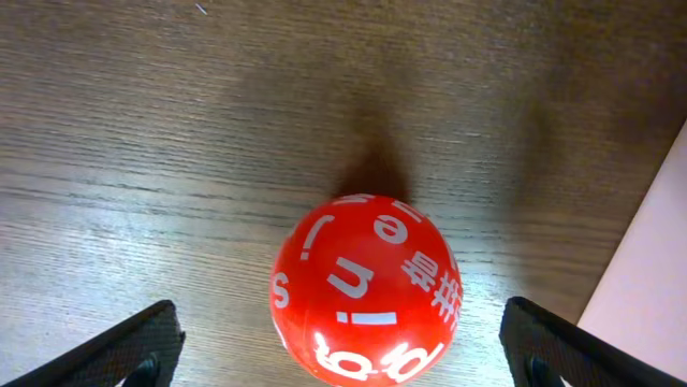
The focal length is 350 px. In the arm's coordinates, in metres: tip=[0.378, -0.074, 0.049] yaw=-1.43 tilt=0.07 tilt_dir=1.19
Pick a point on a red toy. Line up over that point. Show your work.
Red toy: pixel (366, 295)
Spot straight below the gripper: (341, 317)
Error right in the image ≈ 0.006 m
Error up in the image ≈ 0.007 m
Image right, in the arm's axes = (cos(yaw), sin(yaw)) = (cos(-1.43), sin(-1.43)) = (0.140, -0.990)
Image up, in the arm's axes = (-sin(yaw), cos(yaw)) = (0.990, 0.140)
Move = error right * image right + error up * image up = 0.006 * (0.140, -0.990) + 0.007 * (0.990, 0.140) = (0.008, -0.005) m
Goal = tip + move = (0.378, -0.074) + (0.008, -0.005) = (0.386, -0.079) m
Length of the move = sqrt(0.008^2 + (-0.005)^2) = 0.009 m
Lined up to begin with (within 0.02 m)? 0.009 < 0.02, so yes
